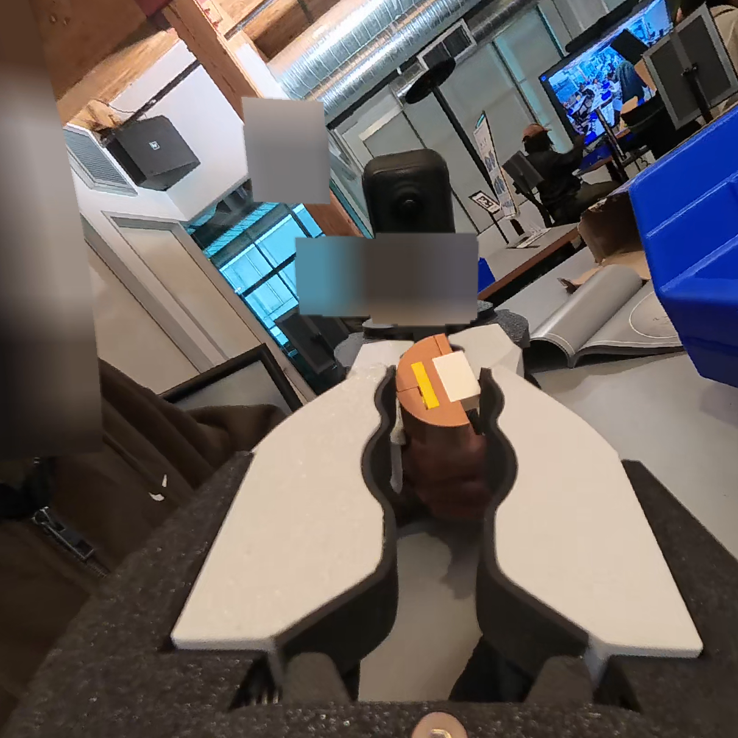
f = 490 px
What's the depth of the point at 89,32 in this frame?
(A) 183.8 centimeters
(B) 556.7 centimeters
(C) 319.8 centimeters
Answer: (C) 319.8 centimeters
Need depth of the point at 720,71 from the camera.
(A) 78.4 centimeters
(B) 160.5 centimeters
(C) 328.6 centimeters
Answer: (B) 160.5 centimeters
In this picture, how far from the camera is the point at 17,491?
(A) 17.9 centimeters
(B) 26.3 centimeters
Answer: (B) 26.3 centimeters
